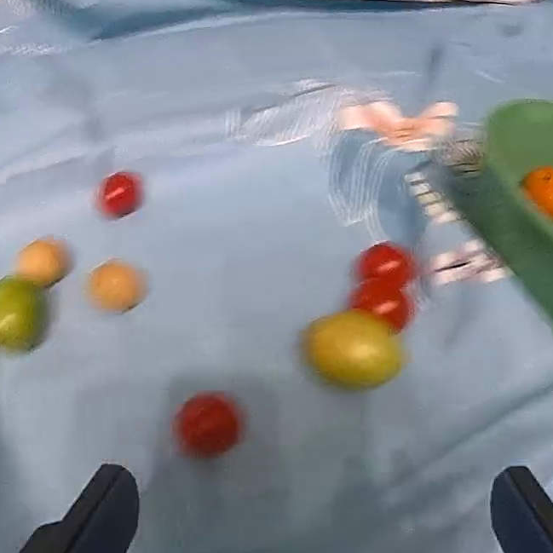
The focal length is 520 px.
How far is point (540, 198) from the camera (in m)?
0.342
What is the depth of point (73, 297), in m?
0.257
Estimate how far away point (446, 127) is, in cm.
35.7
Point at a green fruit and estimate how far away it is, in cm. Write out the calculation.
Location: (350, 348)
Edge pixels: (310, 363), (397, 337)
Apparent span = sqrt((397 - 310)^2 + (363 - 337)^2) = 91 px
Physical span ≈ 4.1 cm
Distance from the camera = focal length * physical span / apparent span = 520 * 4.1 / 91 = 23.4 cm
